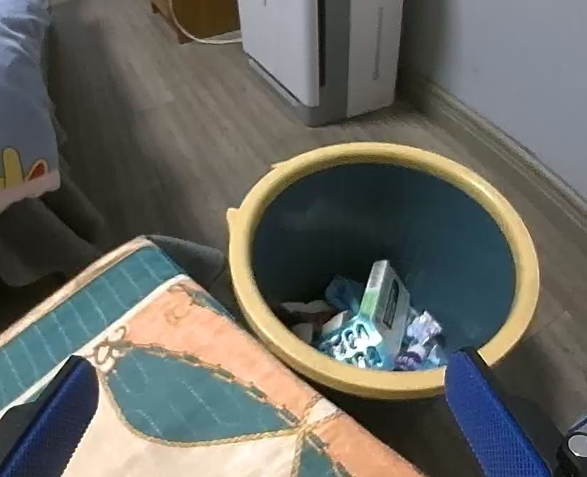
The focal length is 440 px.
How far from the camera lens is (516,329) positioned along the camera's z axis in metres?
0.285

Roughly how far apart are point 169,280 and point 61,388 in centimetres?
27.4

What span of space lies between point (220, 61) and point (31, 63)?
0.893m

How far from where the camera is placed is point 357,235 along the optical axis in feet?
1.628

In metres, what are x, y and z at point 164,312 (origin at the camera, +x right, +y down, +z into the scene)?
(-0.104, 0.059, 0.335)

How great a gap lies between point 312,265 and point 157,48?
3.605ft

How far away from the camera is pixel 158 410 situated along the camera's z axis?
0.284 m

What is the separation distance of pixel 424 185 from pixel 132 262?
0.294 metres

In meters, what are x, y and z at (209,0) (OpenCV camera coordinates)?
(-0.254, -0.743, 1.193)

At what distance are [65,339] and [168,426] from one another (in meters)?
0.121

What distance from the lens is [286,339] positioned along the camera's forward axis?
28.7 cm

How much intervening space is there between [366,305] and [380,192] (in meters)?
0.124

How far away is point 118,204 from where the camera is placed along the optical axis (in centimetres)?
77.1

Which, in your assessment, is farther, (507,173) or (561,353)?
(507,173)

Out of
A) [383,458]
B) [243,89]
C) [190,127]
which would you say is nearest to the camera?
[383,458]

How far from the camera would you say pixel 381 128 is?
2.986 ft

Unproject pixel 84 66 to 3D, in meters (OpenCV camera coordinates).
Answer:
(-0.678, -0.563, 1.222)

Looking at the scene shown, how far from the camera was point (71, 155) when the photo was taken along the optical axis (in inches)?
34.92

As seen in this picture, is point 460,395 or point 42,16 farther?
point 42,16

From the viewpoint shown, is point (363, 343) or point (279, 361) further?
point (363, 343)

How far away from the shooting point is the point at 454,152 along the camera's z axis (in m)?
0.853

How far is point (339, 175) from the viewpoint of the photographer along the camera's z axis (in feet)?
1.422

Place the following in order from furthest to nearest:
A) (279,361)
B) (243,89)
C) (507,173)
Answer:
(243,89), (507,173), (279,361)
